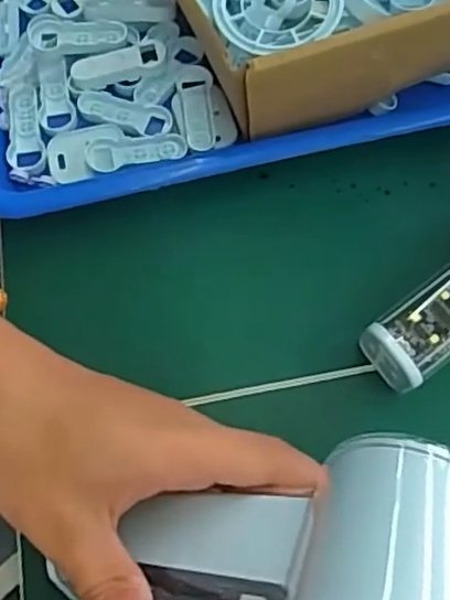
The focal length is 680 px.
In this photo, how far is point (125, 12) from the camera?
0.347 metres

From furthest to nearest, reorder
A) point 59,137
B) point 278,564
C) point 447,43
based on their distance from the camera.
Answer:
point 59,137
point 447,43
point 278,564

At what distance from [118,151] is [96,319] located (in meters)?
0.094

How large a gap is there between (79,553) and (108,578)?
1.2 cm

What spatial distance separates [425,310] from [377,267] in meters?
0.072

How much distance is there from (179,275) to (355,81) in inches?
5.48

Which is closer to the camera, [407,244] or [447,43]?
[447,43]

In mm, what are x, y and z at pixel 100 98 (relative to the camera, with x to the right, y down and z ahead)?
(-65, -106, 343)

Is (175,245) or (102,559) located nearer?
(102,559)

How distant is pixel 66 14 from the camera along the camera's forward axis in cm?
35.4

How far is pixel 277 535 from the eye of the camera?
22.8 cm

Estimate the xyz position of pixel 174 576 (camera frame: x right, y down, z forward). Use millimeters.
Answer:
(-16, 86, 238)

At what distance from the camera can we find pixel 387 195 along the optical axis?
34.6 cm

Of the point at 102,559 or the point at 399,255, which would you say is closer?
the point at 102,559

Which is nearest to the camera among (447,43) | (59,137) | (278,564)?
(278,564)

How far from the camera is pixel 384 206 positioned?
34.8cm

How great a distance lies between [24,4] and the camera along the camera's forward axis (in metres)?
0.362

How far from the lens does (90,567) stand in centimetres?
23.0

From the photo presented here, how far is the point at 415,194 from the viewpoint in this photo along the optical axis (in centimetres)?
34.7

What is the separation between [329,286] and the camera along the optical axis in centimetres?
36.2

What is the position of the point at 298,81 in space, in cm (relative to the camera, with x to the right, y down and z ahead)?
(3.2, -9.6, 28.4)

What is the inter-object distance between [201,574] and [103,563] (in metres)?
0.031

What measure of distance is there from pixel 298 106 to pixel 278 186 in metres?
0.052
